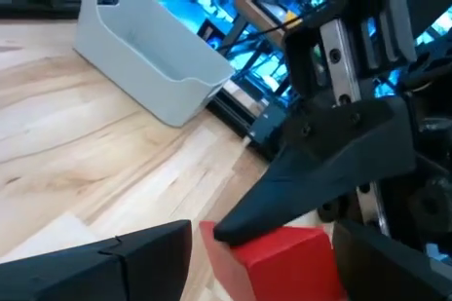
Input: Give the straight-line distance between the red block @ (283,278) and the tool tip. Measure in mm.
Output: 23 mm
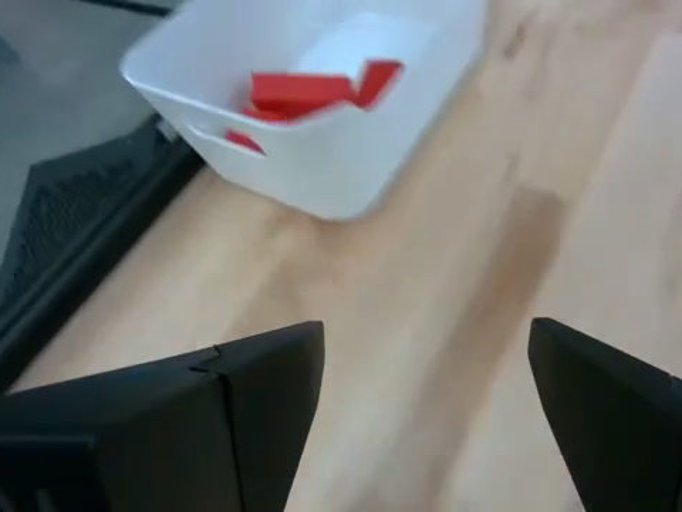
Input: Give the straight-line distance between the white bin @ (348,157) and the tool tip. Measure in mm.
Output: 133 mm
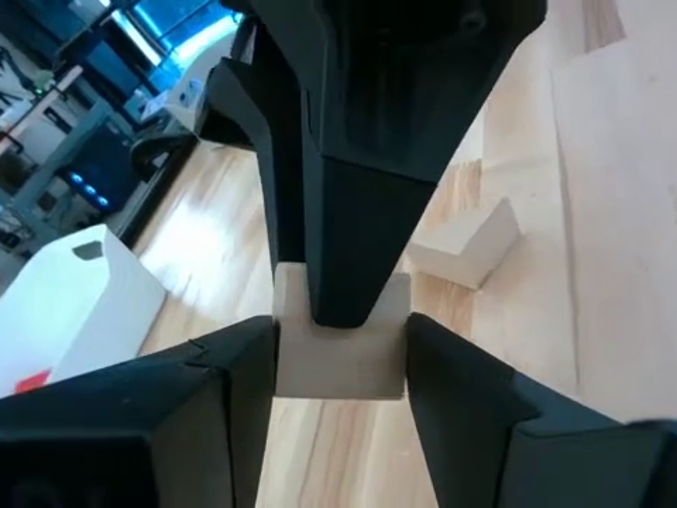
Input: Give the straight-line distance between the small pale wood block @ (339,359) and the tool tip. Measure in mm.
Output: 8 mm
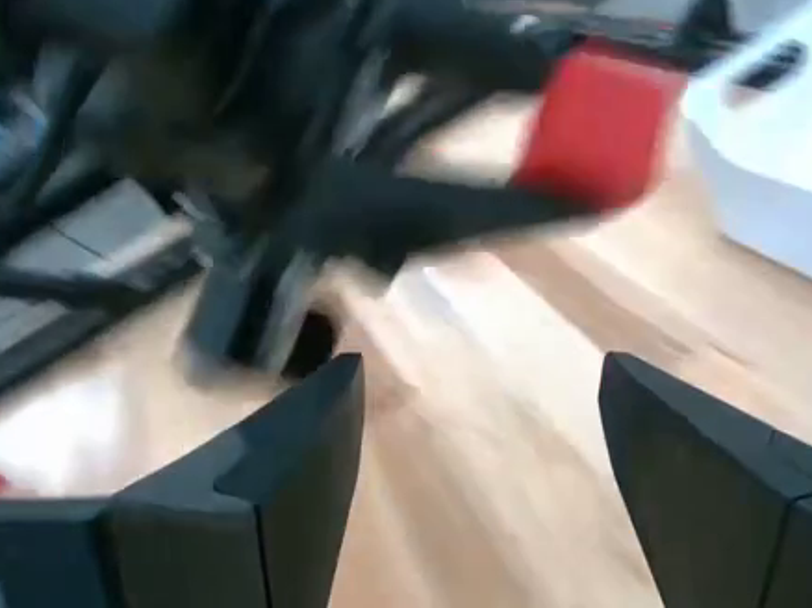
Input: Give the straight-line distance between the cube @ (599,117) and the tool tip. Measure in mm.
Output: 83 mm
